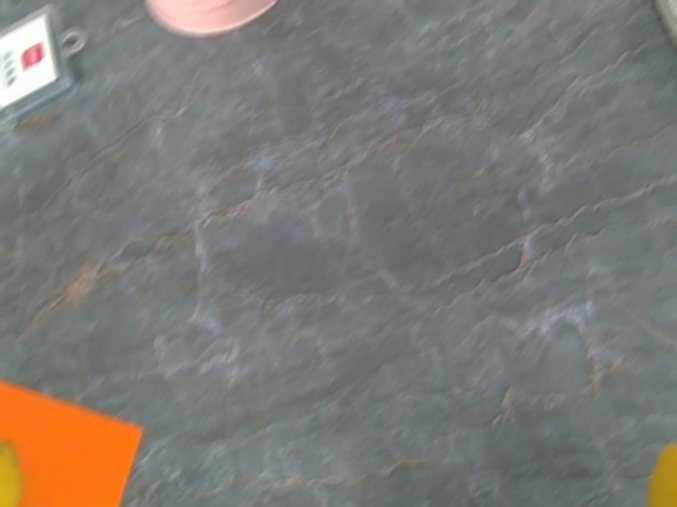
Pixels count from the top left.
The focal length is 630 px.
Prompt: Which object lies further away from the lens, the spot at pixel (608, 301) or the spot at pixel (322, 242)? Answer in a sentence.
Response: It would be the spot at pixel (322, 242).

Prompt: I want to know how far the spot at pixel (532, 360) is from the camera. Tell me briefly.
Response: 8.9 inches or so.

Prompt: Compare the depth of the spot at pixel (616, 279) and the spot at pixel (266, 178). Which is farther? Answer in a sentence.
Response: The more distant is the spot at pixel (266, 178).

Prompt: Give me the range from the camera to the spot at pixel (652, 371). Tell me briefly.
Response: About 8.4 inches.

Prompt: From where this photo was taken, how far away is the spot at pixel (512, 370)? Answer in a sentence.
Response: I'd say 8.9 inches.

